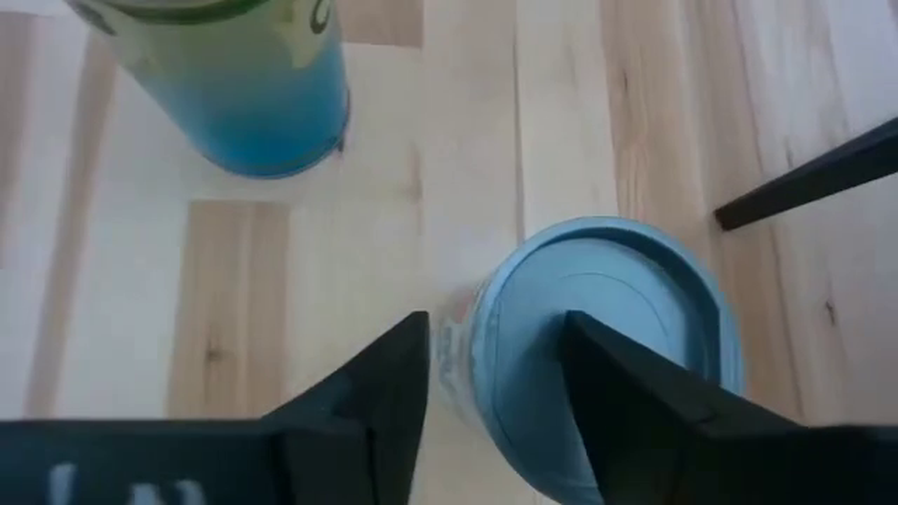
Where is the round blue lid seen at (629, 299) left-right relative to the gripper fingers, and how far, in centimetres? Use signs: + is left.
-3.2
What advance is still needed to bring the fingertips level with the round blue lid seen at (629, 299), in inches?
0.3
